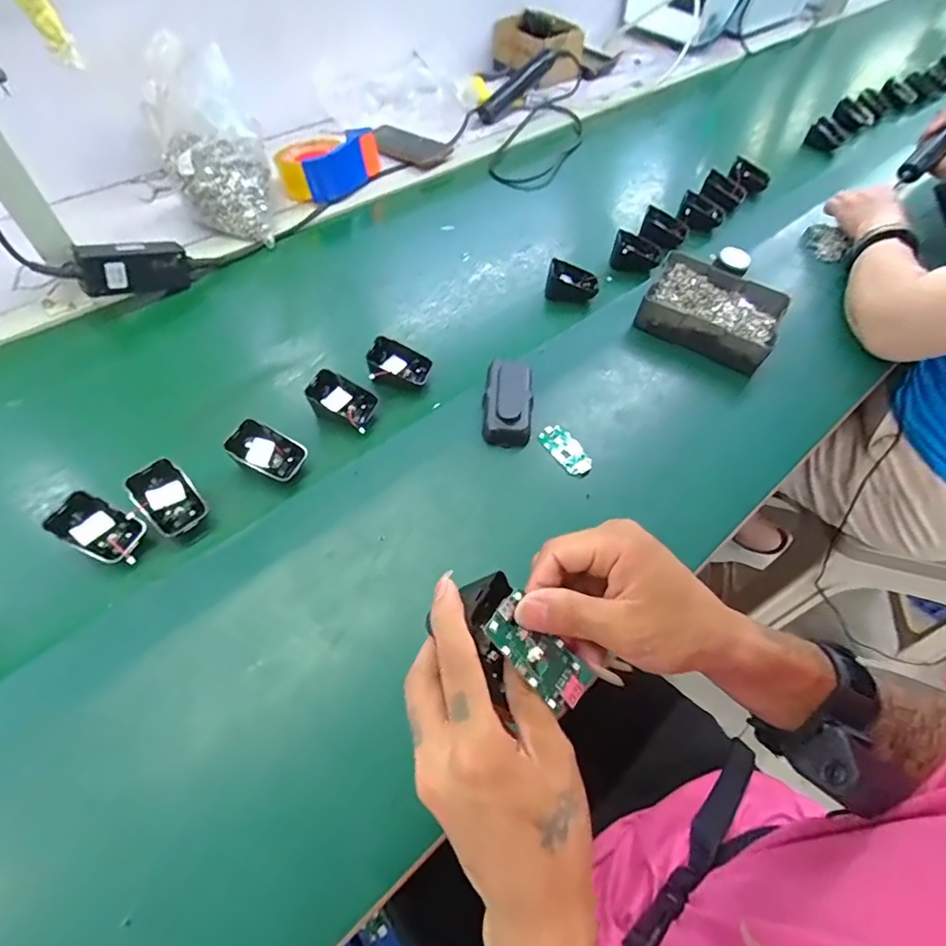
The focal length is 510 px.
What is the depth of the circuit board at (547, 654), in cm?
26.5
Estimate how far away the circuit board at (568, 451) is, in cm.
53.2
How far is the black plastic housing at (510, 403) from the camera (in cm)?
55.1
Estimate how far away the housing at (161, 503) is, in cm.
46.1
